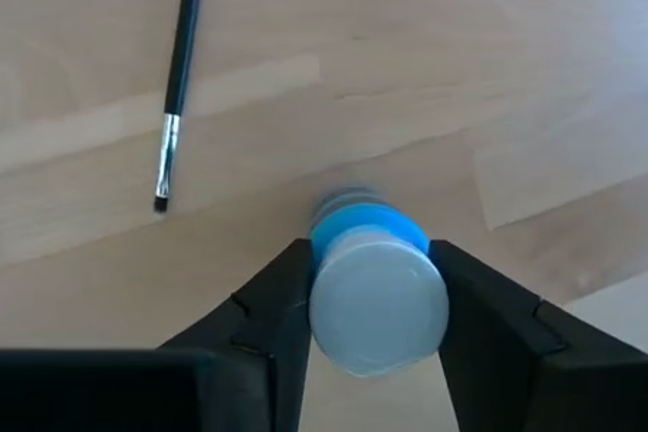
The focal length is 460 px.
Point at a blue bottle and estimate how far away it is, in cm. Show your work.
Pixel: (375, 292)
Endpoints: (314, 282), (443, 282)
Size in pixels = 443 - 314 = 129 px
Physical size ≈ 2.5 cm
Depth = focal length · physical size / size in pixels = 460 · 2.5 / 129 = 8.9 cm
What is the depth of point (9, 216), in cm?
15.9
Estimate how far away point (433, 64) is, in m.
0.186
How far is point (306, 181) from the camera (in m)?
0.180
